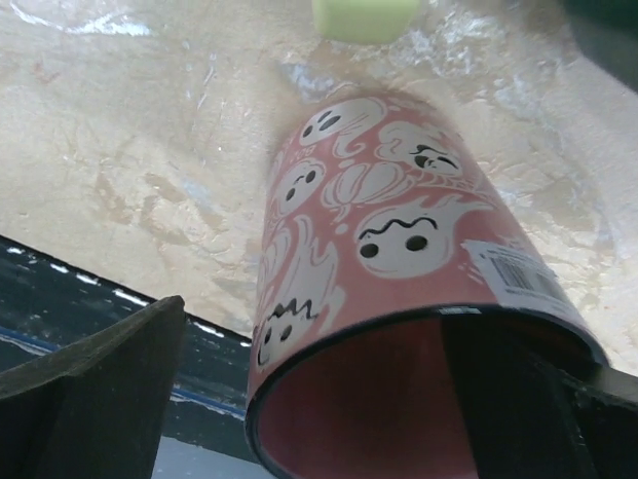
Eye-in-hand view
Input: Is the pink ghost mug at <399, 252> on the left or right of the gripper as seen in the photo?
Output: right
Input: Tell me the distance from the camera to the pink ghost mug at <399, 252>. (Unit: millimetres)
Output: 95 mm
